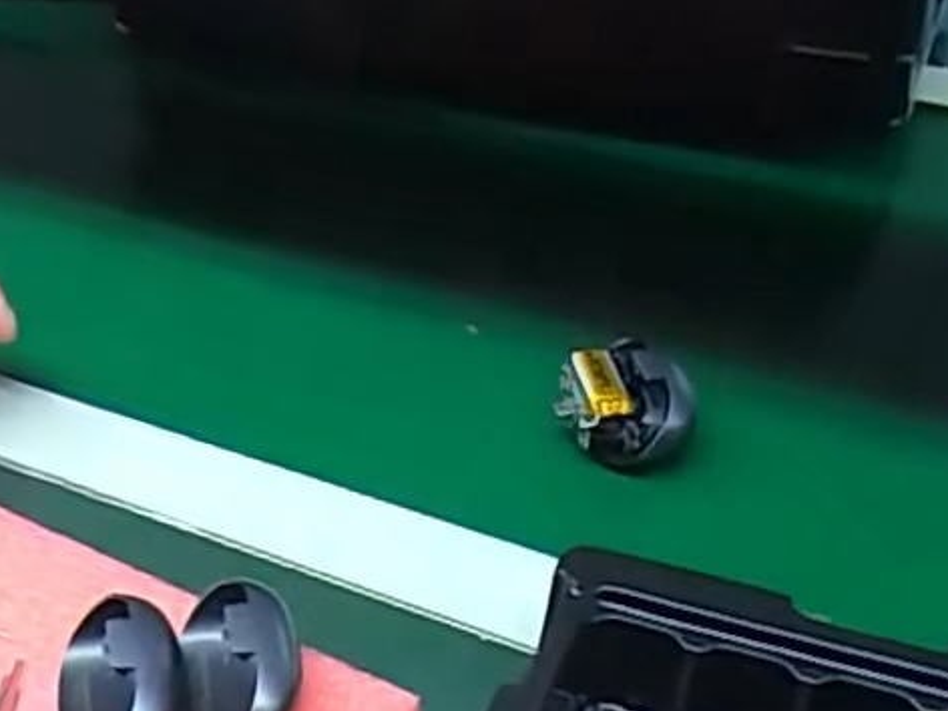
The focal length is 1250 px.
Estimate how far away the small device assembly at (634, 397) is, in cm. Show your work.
Edges: (554, 407), (696, 407)
Physical span ≈ 5.3 cm
Apparent span = 696 - 554 = 142 px
Depth = focal length * physical span / apparent span = 1250 * 5.3 / 142 = 46.7 cm
